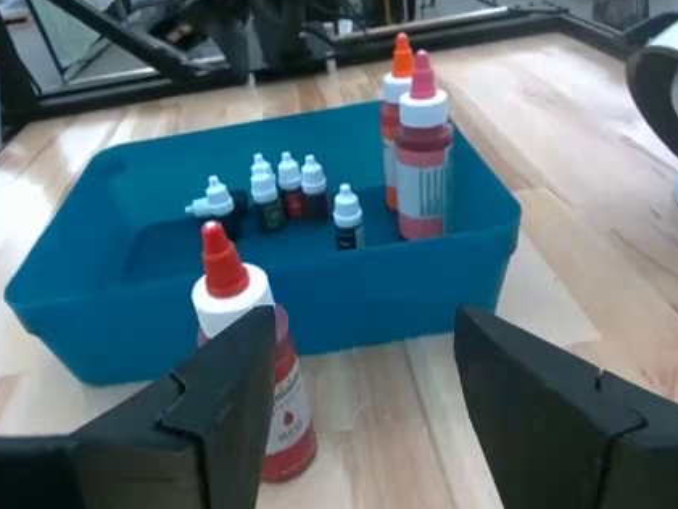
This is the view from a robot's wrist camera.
compared to the blue bin seen at (111, 269), the taller red bottle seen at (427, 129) is more to the right in this shot.
Toward the taller red bottle, the blue bin seen at (111, 269) must move in the image in this vertical direction: up.
